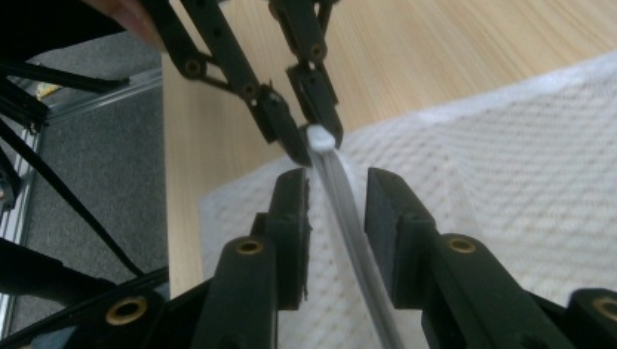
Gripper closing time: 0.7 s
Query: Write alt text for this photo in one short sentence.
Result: Black gripper jaws surround a long grey strip with a white tip.
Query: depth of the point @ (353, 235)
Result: It's about 6.3in away.
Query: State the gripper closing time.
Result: 0.7 s
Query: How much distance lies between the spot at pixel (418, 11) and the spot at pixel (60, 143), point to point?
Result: The distance is about 49.5in.
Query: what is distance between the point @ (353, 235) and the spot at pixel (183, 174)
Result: Straight line: 4.6in.
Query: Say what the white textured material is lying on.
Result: a light wooden tabletop
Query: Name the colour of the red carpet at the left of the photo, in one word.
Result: Grey
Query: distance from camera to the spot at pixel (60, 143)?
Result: Approximately 42.6in.
